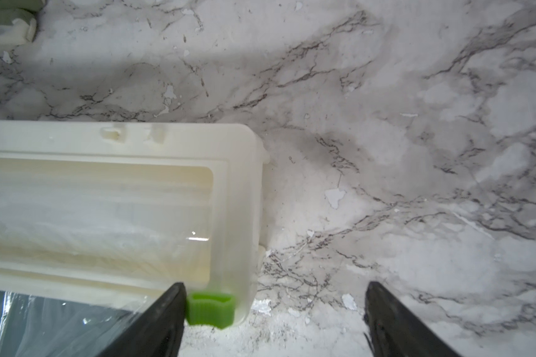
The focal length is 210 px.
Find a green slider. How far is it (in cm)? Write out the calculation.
Location: (211, 307)
Edge pixels: (186, 306), (234, 312)
Span in the image = √((234 - 186)² + (312 - 306)²) = 48 px
Physical span ≈ 2.1 cm
Distance from the camera = focal length · physical span / span in the image = 210 · 2.1 / 48 = 9.2 cm
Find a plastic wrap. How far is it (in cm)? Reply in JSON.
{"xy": [26, 329], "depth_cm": 20.6}
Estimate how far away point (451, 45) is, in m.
0.156
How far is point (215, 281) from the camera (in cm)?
10.3
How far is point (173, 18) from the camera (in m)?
0.184
